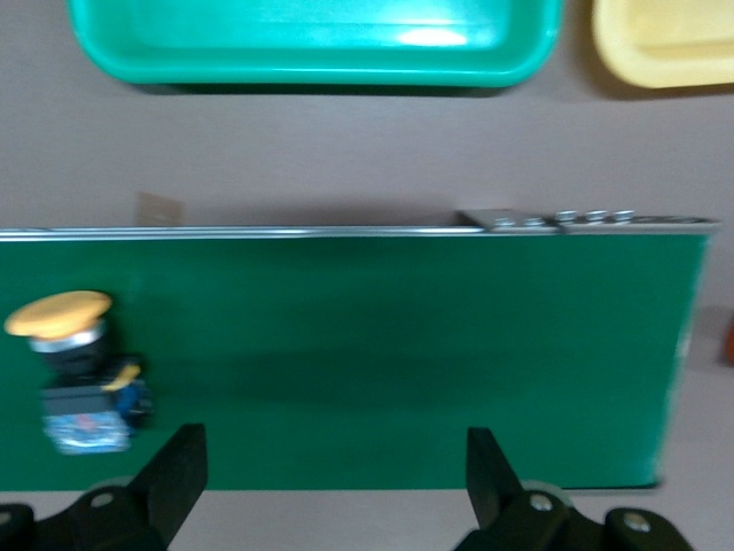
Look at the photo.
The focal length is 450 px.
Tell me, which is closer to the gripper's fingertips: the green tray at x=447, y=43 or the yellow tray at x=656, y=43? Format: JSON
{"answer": "green tray"}
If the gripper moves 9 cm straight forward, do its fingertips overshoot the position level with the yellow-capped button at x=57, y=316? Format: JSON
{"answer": true}
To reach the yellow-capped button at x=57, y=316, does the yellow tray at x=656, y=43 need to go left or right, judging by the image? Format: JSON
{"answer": "left"}
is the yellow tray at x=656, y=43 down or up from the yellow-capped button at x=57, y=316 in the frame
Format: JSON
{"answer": "up"}
